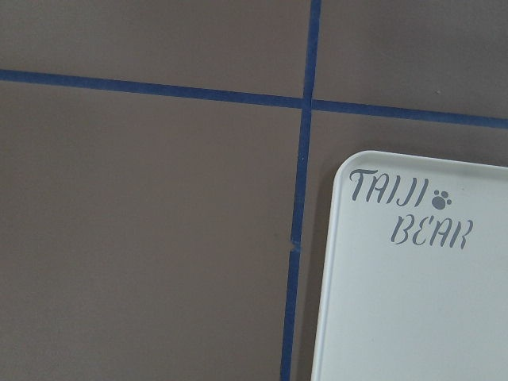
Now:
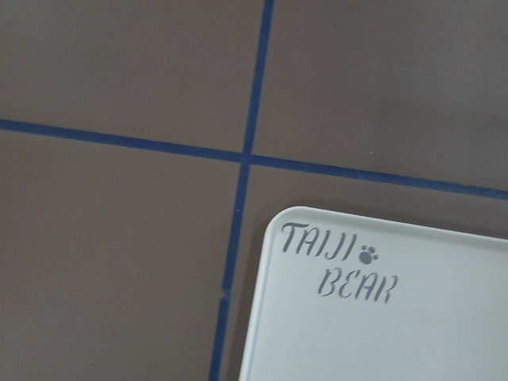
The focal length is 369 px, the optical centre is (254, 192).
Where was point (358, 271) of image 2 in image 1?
[431, 216]
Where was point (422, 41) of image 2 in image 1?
out of view
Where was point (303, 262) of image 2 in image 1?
[374, 210]
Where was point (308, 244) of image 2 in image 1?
[378, 191]
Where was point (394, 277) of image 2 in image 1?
[470, 221]
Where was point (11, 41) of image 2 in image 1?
out of view
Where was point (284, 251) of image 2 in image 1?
[353, 199]
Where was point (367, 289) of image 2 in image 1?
[441, 235]
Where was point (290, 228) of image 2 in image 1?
[358, 175]
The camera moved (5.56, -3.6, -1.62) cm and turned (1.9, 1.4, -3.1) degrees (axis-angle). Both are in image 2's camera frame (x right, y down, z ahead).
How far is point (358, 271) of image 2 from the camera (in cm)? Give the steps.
Match in image 1: (431, 216)
Lens distortion: small
Without the rotation = (431, 216) rotated by (-1.9, -1.4, 3.1) degrees = (419, 237)
Parallax in x = 419 - 358 = 61 px
Pixels from centre = 419 - 254 = 165 px
Depth = (focal length * move right - pixels from centre * move ahead) / parallax = (369 * 5.56 - 165 * (-1.62)) / 61 = (2051.64 - (-267.3)) / 61 = 2318.94 / 61 = 38.0 cm
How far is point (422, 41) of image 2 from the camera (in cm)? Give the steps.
Match in image 1: out of view, so can't triangulate
Estimated depth ~ 39.2 cm
